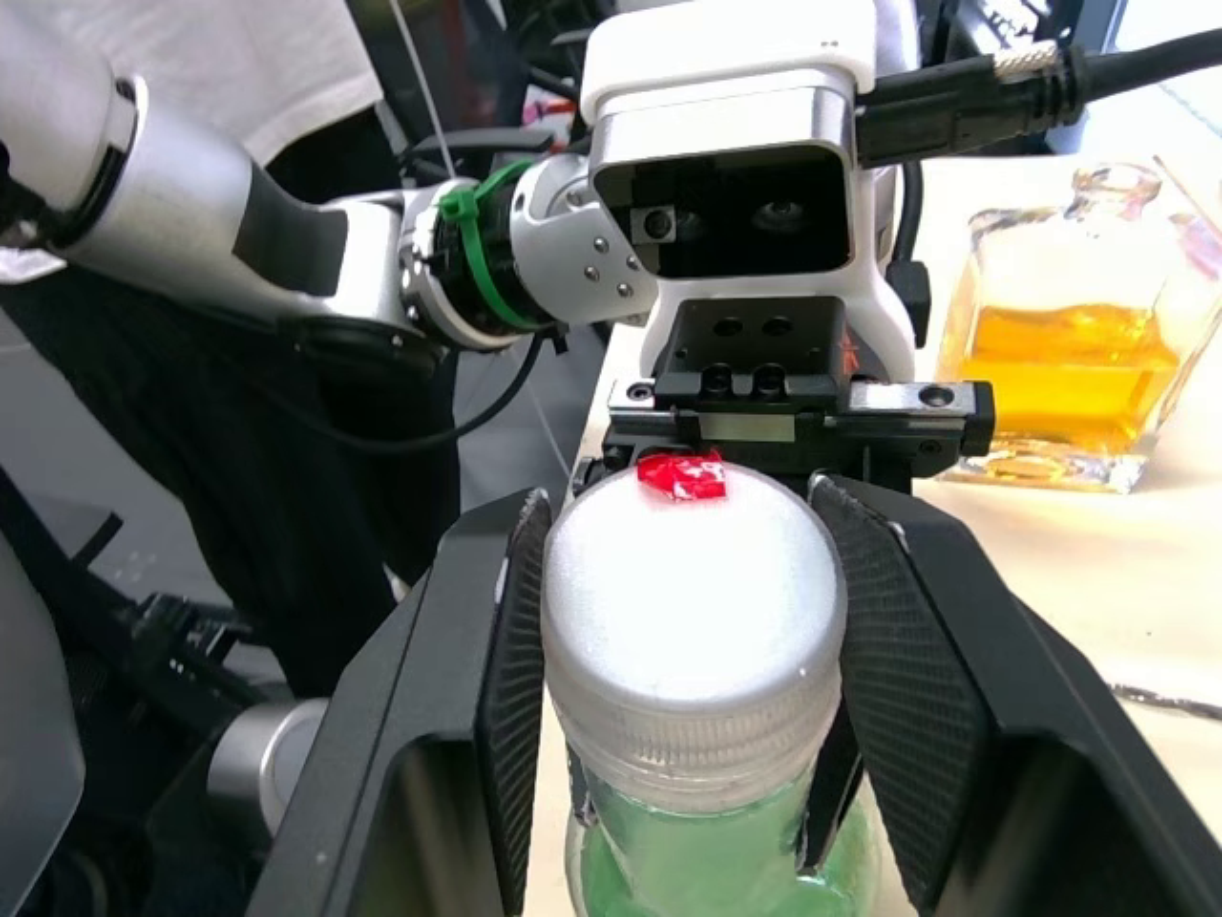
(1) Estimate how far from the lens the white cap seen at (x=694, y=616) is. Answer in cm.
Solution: 8.3 centimetres
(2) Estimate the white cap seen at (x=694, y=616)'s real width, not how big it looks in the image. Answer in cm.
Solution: 3.3 centimetres
